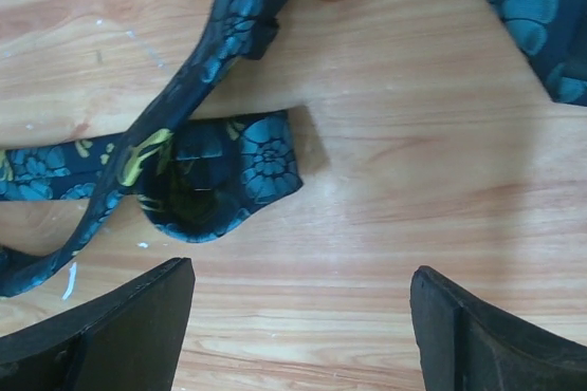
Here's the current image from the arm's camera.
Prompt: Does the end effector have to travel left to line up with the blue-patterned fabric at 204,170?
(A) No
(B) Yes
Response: (B)

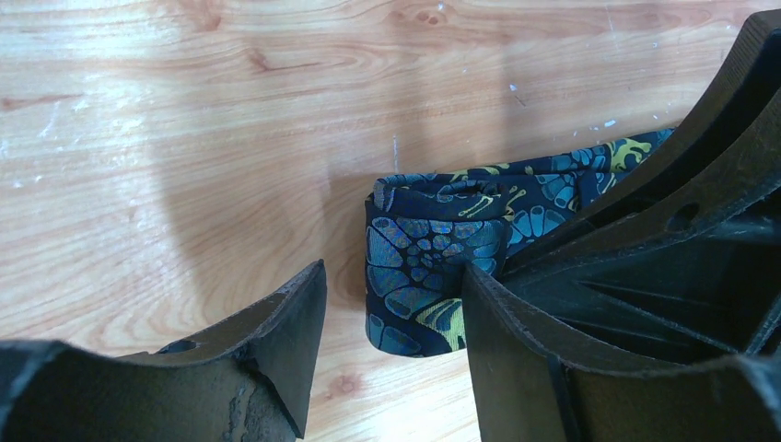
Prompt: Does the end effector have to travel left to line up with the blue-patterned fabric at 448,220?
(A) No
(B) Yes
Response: (A)

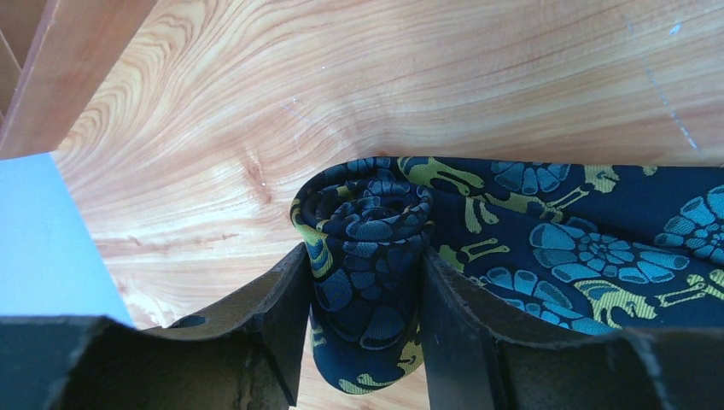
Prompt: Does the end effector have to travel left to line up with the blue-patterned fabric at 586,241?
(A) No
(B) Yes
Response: (A)

